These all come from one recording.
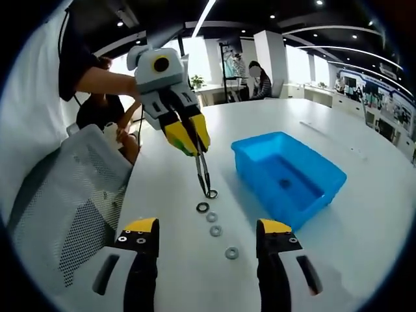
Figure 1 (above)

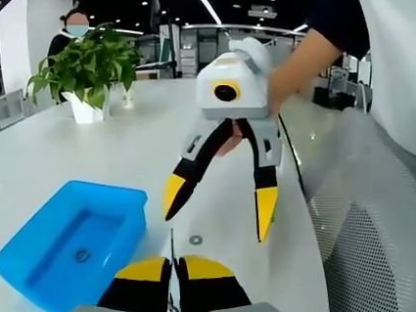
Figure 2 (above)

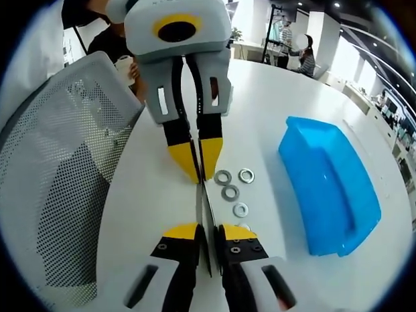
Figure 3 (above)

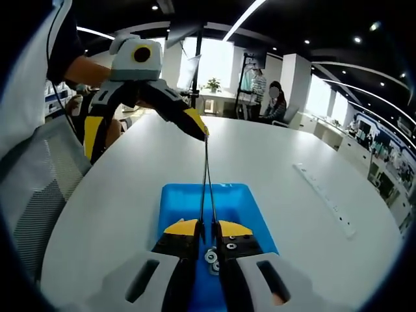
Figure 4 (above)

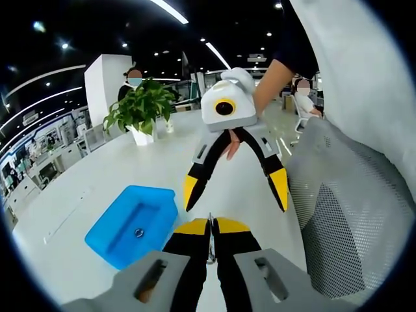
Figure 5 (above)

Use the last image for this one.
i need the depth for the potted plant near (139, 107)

50.0 cm

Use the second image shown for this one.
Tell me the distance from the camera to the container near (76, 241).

20.3 cm

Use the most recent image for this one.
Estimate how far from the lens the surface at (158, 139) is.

72.9 cm

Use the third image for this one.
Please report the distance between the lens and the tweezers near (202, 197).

13.8 cm

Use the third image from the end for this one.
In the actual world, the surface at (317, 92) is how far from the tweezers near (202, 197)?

61.4 cm

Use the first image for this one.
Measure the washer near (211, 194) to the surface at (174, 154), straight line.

16.5 cm

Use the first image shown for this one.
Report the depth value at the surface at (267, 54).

288.4 cm

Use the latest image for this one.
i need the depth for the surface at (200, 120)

103.6 cm

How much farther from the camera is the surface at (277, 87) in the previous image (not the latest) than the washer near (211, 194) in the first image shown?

147.5 cm

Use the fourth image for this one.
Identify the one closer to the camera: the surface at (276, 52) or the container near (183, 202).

the container near (183, 202)

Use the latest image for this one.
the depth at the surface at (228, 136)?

21.6 cm

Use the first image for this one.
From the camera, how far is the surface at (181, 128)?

15.5 cm

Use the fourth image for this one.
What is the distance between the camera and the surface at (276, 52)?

300.5 cm

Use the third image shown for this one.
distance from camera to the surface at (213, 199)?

13.7 cm

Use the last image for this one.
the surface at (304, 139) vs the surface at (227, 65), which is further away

the surface at (227, 65)

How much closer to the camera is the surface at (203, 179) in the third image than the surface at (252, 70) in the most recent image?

470.4 cm

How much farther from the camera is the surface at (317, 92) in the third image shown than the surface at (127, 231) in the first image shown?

33.2 cm

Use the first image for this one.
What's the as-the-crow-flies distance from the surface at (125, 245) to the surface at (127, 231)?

1.7 cm

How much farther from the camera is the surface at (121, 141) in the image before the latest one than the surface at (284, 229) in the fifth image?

20.1 cm

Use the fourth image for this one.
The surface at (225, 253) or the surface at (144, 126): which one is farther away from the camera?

the surface at (144, 126)

